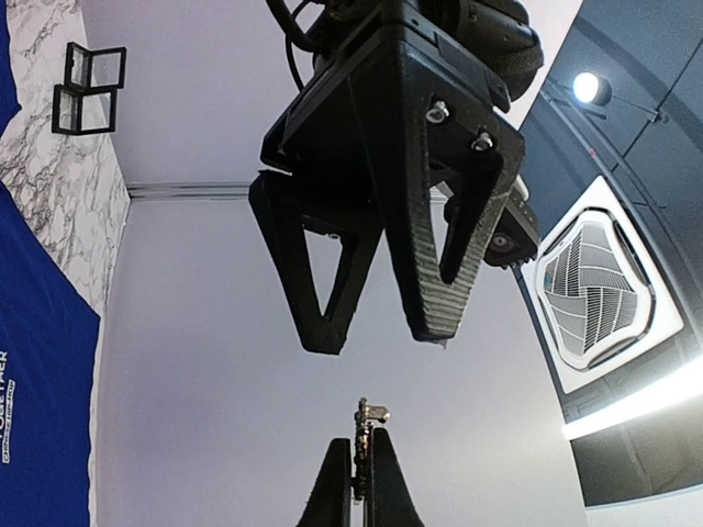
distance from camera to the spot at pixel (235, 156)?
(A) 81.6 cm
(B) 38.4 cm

A

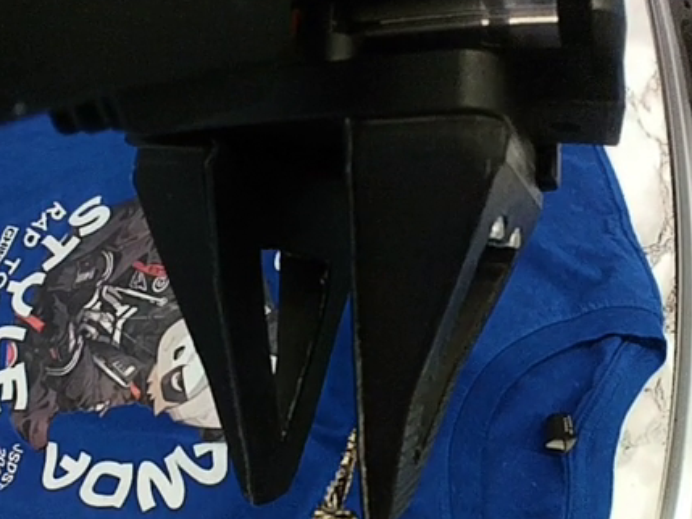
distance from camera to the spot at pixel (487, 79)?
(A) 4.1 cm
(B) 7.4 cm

B

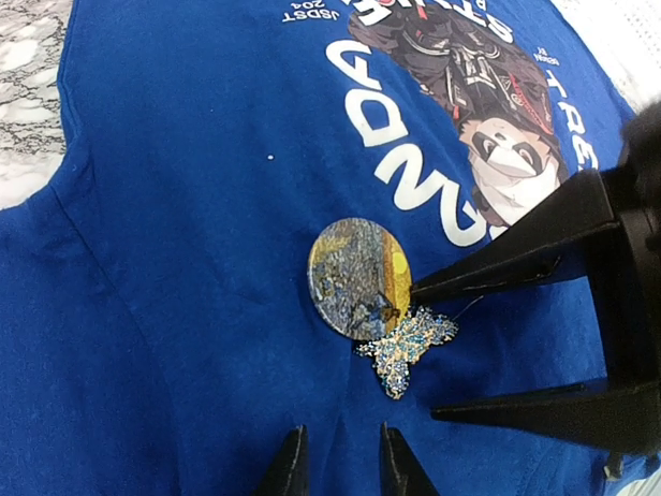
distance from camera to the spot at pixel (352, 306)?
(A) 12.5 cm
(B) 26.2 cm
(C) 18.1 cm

A

